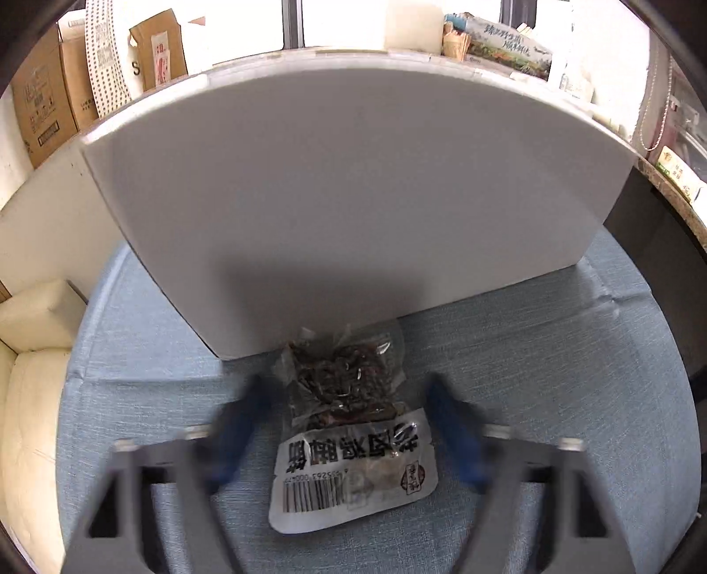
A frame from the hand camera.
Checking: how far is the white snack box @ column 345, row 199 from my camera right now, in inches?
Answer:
3.0 inches
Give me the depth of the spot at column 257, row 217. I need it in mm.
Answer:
72 millimetres
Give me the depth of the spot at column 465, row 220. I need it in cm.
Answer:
9.7 centimetres
